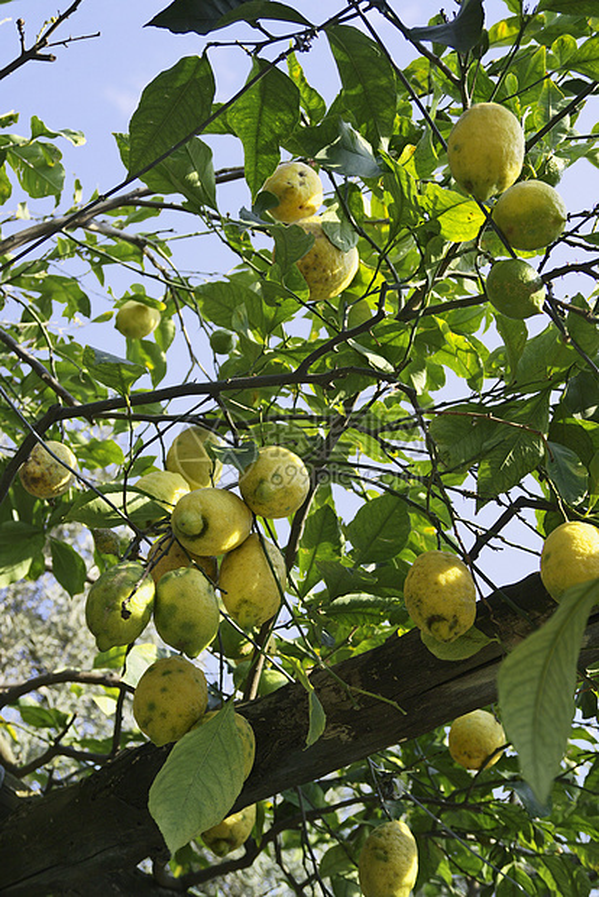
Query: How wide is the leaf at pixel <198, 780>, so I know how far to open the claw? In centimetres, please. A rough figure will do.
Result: 6 cm.
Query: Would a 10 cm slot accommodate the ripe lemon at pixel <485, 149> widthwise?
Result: Yep.
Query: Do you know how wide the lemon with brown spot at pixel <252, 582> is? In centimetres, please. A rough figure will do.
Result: 6 cm.
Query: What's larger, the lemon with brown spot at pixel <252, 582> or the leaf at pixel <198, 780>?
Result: The leaf.
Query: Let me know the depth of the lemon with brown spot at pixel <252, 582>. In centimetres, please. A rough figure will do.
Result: 105 cm.
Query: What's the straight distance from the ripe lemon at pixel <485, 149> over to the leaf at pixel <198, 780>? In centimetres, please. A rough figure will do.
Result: 52 cm.
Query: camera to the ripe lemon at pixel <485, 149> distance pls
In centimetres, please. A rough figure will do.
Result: 93 cm.
